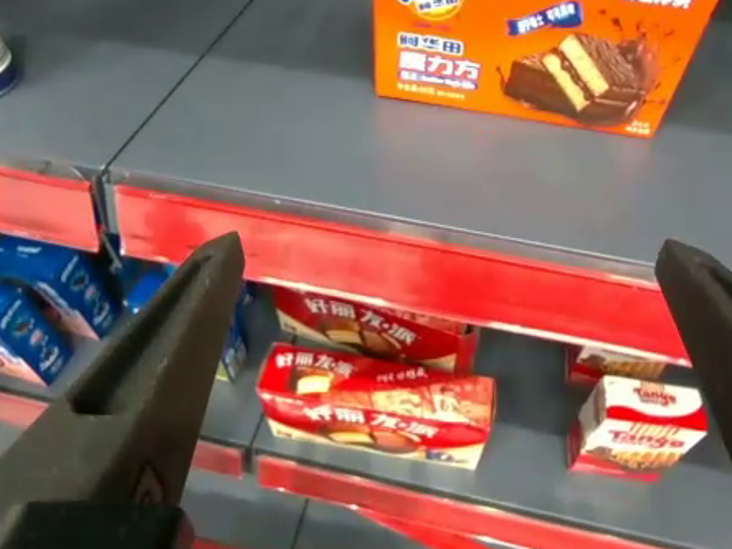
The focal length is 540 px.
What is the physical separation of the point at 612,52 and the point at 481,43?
0.074m

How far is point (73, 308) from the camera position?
64.7cm

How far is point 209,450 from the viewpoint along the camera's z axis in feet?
2.136

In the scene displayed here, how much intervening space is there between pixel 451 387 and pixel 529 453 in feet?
0.484

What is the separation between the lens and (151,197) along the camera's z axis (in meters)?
0.304

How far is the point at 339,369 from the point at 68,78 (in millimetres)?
348

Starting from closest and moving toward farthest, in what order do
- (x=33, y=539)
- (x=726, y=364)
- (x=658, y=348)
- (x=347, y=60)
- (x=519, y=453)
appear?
(x=33, y=539) < (x=726, y=364) < (x=658, y=348) < (x=347, y=60) < (x=519, y=453)

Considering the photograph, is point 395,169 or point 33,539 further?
point 395,169

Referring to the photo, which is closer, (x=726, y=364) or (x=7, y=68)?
(x=726, y=364)

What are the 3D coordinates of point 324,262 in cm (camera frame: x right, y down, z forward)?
(-2.2, -0.7, 29.8)

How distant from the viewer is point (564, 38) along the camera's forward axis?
11.58 inches

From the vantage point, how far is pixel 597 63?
299mm

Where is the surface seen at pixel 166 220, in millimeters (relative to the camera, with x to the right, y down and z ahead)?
(-110, -30, 310)

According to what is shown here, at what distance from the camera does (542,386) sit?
2.140ft

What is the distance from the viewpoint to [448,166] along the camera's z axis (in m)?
0.306

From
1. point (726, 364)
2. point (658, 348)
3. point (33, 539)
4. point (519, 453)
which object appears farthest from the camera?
point (519, 453)

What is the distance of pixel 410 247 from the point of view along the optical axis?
28.0cm

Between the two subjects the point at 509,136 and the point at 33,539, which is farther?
the point at 509,136

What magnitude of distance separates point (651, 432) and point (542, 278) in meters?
0.349

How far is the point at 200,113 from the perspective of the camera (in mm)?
341

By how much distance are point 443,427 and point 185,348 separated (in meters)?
0.486

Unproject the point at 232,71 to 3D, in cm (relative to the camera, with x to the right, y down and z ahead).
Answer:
(-8.9, -13.6, 36.9)

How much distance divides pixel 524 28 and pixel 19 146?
29.5 cm
